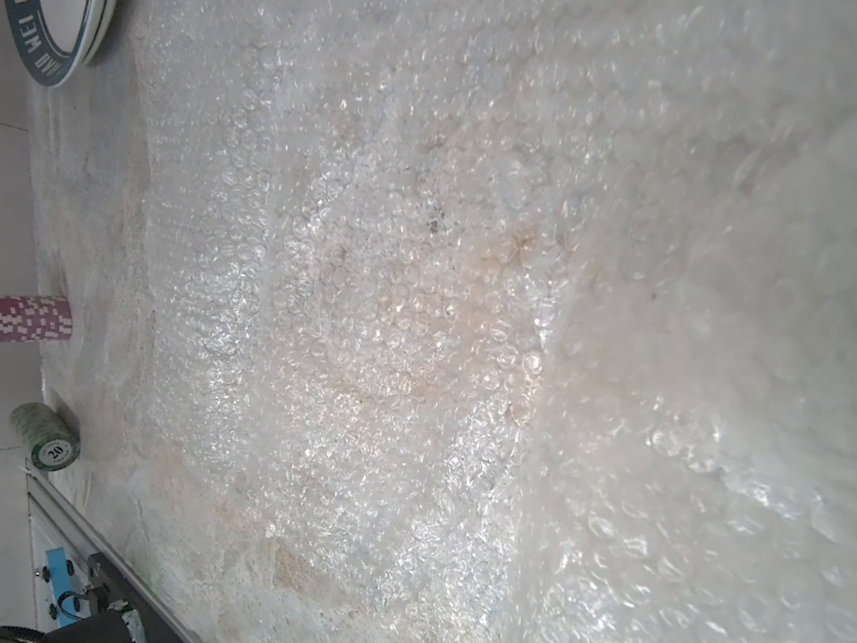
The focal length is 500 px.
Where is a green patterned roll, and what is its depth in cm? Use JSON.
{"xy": [51, 444], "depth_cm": 50.0}
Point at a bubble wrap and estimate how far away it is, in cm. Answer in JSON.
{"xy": [637, 295], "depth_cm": 17.4}
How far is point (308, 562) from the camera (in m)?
0.307
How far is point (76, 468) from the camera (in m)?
0.537
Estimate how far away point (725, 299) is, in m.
0.158
